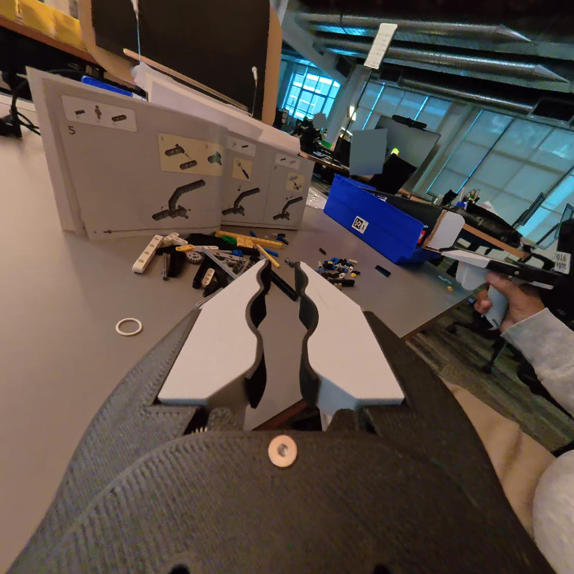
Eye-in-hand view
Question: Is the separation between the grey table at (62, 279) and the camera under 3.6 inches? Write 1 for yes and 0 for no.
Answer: 0

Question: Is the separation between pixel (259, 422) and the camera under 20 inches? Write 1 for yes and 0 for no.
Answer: 1

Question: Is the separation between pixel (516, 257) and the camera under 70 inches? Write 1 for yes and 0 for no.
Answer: 0

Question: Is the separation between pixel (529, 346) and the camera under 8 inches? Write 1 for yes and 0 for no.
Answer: 0

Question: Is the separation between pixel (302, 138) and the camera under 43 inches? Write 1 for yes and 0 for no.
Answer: 0

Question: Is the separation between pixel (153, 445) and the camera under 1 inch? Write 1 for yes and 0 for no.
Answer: 0

